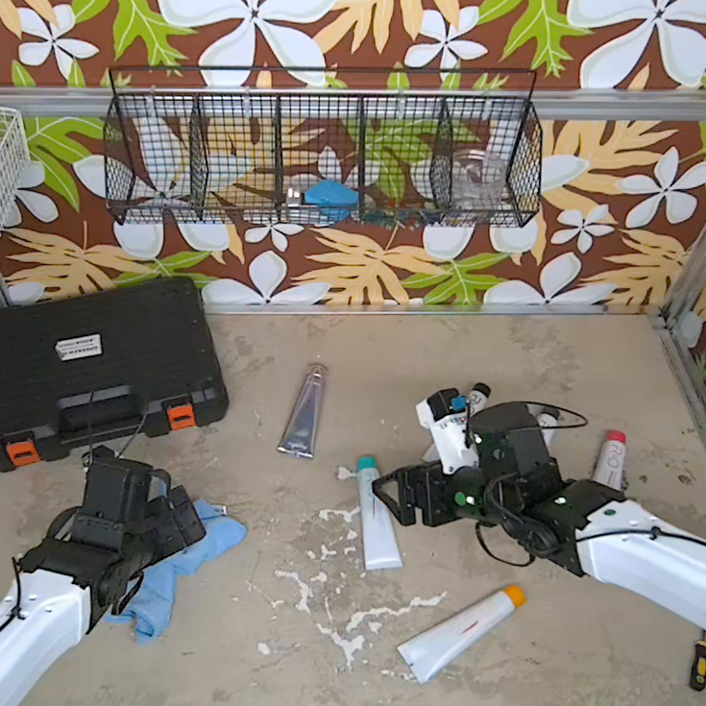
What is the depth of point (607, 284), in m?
1.249
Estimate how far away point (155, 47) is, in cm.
90.9
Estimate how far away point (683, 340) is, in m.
1.248
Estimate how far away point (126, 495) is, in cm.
69.0
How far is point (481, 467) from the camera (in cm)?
71.2
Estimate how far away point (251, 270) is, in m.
1.219
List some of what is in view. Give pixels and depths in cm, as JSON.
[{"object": "silver purple toothpaste tube", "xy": [298, 440], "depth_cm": 105.7}, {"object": "black tool case orange latches", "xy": [72, 370], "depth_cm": 104.4}, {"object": "blue object in basket", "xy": [336, 199], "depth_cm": 96.0}, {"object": "black wire basket", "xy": [258, 145], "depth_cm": 100.4}, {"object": "white tube orange cap", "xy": [426, 649], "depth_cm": 85.7}]
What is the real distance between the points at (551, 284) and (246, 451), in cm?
62.1
